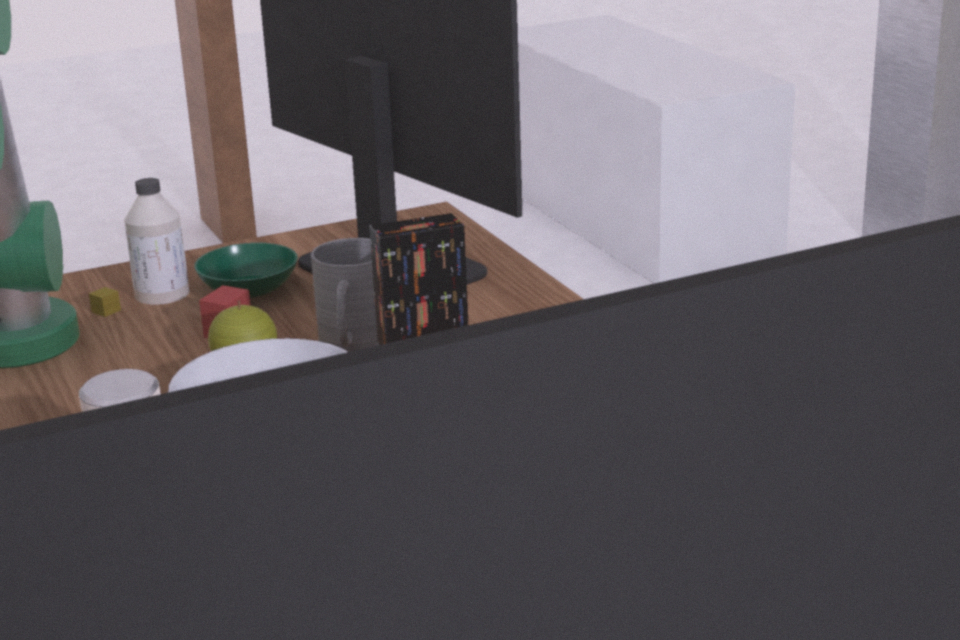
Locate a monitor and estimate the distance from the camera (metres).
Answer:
(403,96), 1.776 metres

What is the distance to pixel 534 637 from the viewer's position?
3.431ft

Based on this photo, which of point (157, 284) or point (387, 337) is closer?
point (387, 337)

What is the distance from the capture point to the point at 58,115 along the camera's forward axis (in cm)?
495.1

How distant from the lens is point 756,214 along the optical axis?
11.341 feet

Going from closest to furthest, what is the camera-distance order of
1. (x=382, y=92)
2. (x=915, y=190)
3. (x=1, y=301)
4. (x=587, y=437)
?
(x=587, y=437) < (x=1, y=301) < (x=382, y=92) < (x=915, y=190)

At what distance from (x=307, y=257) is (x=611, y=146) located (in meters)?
1.665

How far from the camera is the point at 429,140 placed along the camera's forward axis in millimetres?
1760

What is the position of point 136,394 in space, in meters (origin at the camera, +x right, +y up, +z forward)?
(-0.319, -0.069, 1.364)

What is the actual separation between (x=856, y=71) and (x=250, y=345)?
12.929 feet

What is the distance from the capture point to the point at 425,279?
58.84 inches

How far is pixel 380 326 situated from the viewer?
152.3 cm

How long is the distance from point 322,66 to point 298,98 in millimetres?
86

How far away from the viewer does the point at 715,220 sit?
3411 millimetres

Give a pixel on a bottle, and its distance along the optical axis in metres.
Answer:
(155, 246), 1.810 metres

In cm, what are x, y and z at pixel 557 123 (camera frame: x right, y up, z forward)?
(19.6, 49.7, 371.6)

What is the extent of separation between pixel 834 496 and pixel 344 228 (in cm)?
108.1

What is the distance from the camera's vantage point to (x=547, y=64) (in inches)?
145.67

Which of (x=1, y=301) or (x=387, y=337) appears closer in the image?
(x=387, y=337)
